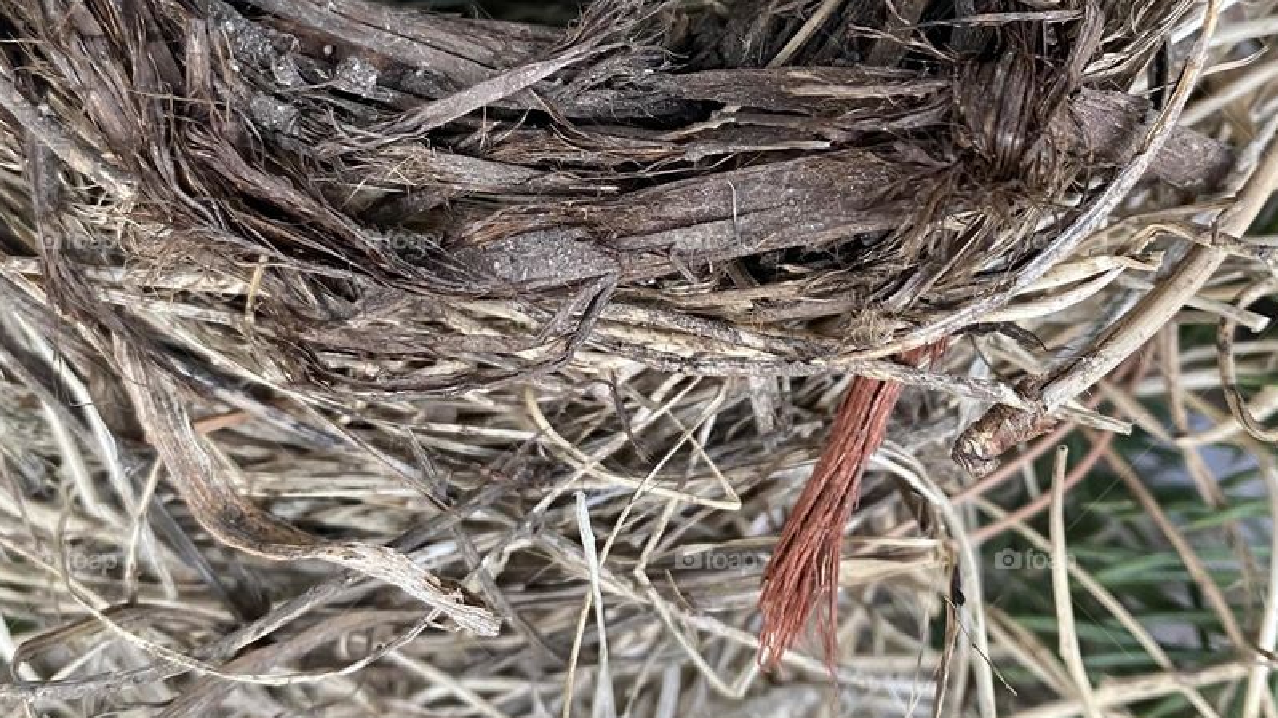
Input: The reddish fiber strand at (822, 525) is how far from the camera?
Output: 182mm
